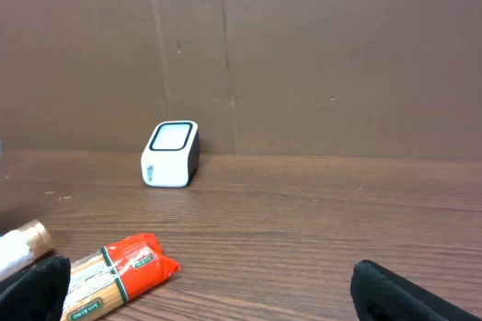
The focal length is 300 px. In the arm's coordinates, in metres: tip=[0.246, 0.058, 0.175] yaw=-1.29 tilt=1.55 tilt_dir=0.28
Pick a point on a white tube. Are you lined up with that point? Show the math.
White tube: at (12, 253)
Going straight down, the gripper lands: below the image
Gap right in the image ≈ -0.259 m
Gap up in the image ≈ 0.206 m
Image right, in the arm's axes = (cos(yaw), sin(yaw)) = (cos(-1.29), sin(-1.29)) = (0.277, -0.961)
Image up, in the arm's axes = (-sin(yaw), cos(yaw)) = (0.961, 0.277)
Move = gap right × image right + gap up × image up = -0.259 × (0.277, -0.961) + 0.206 × (0.961, 0.277) = (0.126, 0.306) m
New position = tip + move = (0.246, 0.058) + (0.126, 0.306) = (0.372, 0.364) m
Length of the move = √(0.126² + 0.306²) = 0.331 m
Lined up (within 0.02 m)? 0.331 ≥ 0.02, so no
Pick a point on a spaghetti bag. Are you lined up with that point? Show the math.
Spaghetti bag: at (122, 270)
Going straight down, the gripper lands: below the image
Gap right in the image ≈ -0.110 m
Gap up in the image ≈ 0.165 m
Image right, in the arm's axes = (cos(yaw), sin(yaw)) = (cos(-1.29), sin(-1.29)) = (0.277, -0.961)
Image up, in the arm's axes = (-sin(yaw), cos(yaw)) = (0.961, 0.277)
Move = gap right × image right + gap up × image up = -0.110 × (0.277, -0.961) + 0.165 × (0.961, 0.277) = (0.128, 0.151) m
New position = tip + move = (0.246, 0.058) + (0.128, 0.151) = (0.374, 0.209) m
Length of the move = √(0.128² + 0.151²) = 0.198 m
Lined up (within 0.02 m)? 0.198 ≥ 0.02, so no
